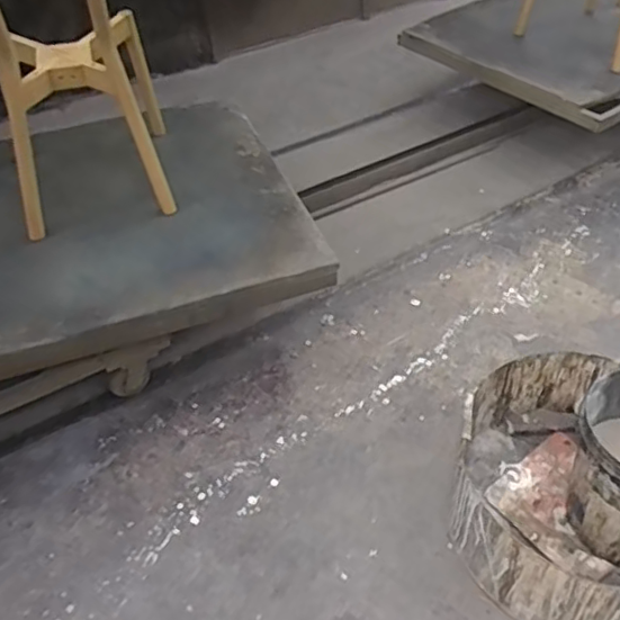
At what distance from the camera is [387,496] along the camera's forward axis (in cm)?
164.9

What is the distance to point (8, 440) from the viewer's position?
71.44 inches

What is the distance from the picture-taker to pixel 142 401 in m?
1.907

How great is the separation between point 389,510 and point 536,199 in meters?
1.382

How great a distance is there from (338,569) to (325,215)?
1.272m

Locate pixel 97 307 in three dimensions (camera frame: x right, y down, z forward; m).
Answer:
(-0.502, -0.007, 1.557)

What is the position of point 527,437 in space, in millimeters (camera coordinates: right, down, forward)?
(568, 331, 1719)

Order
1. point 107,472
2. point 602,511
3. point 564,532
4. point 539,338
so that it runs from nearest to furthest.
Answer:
point 602,511, point 564,532, point 107,472, point 539,338

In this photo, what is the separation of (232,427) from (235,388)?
129mm

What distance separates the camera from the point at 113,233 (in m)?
1.807

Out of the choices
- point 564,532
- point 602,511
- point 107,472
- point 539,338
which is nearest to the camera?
point 602,511

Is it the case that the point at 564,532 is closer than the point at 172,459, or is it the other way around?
the point at 564,532

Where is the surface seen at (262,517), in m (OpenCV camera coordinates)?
(-0.116, 0.507, 1.644)

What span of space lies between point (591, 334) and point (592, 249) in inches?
16.01

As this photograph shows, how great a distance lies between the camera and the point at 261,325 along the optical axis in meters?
2.071

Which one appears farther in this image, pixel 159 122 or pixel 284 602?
pixel 159 122

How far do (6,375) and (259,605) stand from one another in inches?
31.02

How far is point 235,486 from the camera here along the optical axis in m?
1.693

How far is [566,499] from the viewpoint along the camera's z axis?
1.572 meters

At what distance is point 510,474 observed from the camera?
1.639 m

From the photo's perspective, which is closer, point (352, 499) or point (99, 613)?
point (99, 613)

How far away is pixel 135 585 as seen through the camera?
1.522m

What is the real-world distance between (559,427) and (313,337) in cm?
75.7
